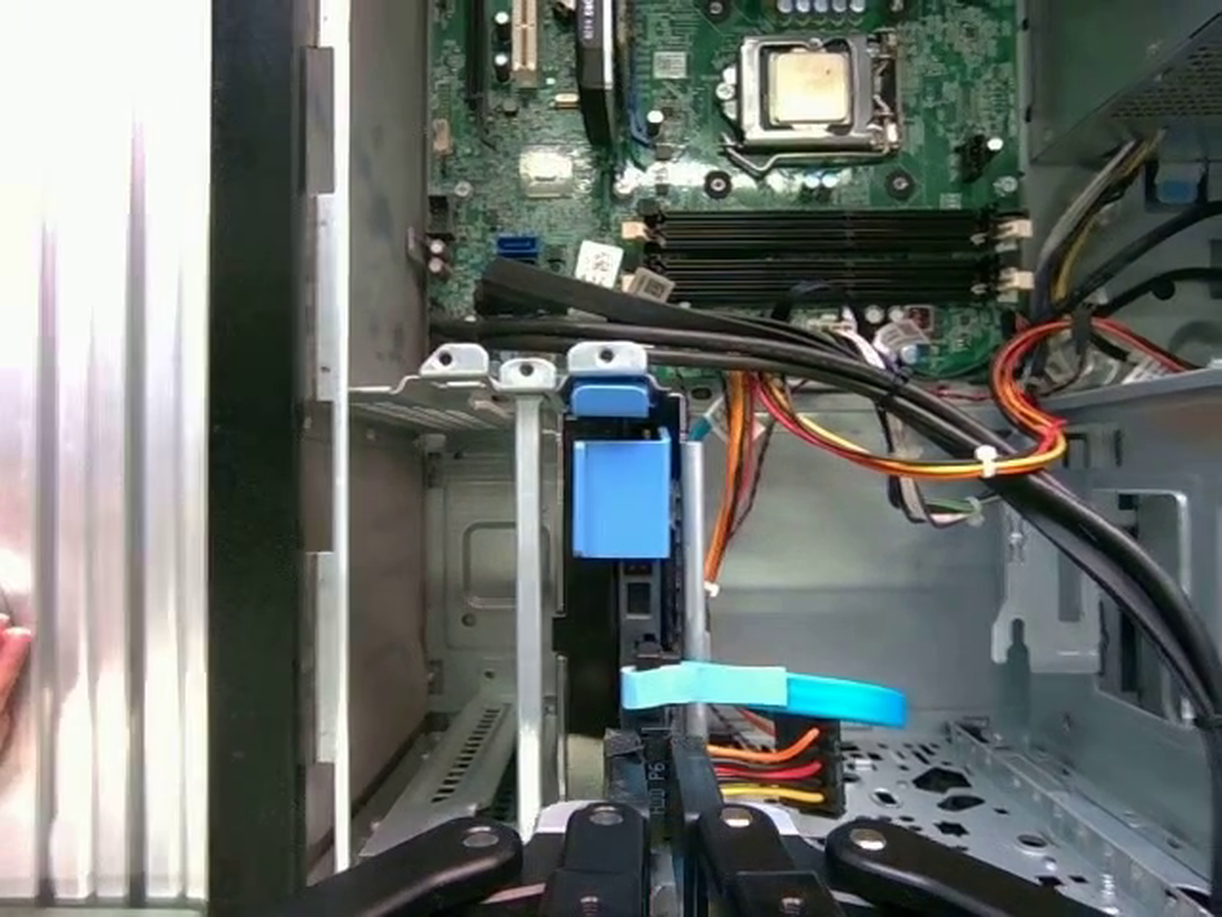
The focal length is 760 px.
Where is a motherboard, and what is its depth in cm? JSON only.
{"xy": [808, 161], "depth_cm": 31.0}
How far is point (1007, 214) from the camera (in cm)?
29.9
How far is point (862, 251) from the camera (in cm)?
30.4
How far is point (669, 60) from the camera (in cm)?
31.4
